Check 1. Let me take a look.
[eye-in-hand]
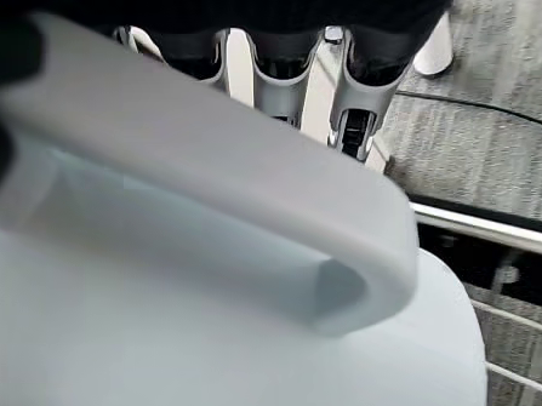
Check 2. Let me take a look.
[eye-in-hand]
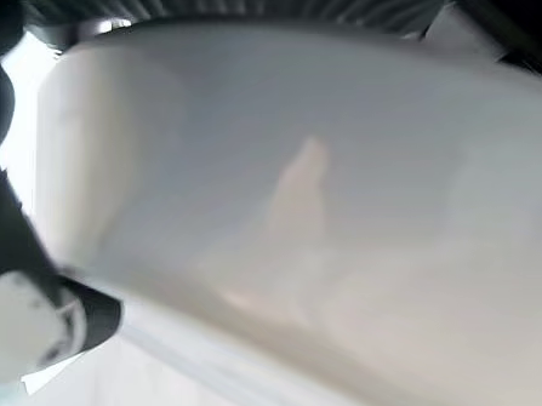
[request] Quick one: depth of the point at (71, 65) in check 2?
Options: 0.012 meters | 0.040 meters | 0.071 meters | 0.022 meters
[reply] 0.071 meters
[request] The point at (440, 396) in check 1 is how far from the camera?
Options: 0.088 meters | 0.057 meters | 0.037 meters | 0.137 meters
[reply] 0.088 meters
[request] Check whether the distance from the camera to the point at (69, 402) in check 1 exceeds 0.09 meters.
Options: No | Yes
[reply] No
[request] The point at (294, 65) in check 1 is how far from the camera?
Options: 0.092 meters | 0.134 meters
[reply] 0.092 meters
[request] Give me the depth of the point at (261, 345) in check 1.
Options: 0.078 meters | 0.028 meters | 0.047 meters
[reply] 0.078 meters
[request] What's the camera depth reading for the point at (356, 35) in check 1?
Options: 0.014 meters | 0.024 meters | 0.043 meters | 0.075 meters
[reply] 0.075 meters
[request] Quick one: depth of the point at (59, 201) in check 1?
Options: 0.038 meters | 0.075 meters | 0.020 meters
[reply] 0.075 meters
